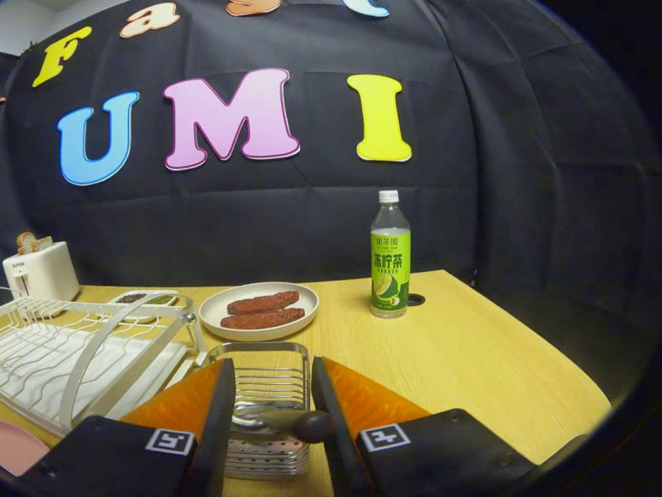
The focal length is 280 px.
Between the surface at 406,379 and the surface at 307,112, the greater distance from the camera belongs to the surface at 307,112.
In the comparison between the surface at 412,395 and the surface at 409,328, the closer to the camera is the surface at 412,395.
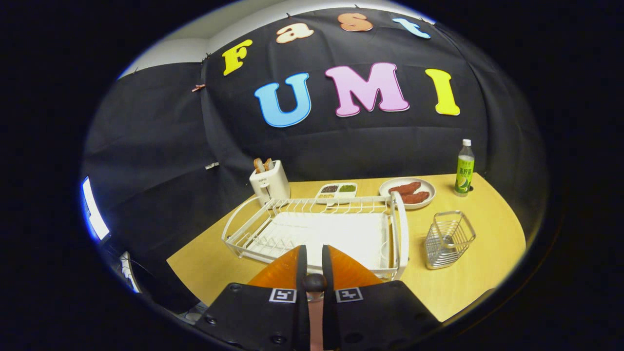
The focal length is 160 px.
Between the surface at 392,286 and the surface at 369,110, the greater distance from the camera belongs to the surface at 369,110.
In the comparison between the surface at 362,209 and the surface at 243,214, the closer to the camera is the surface at 362,209.
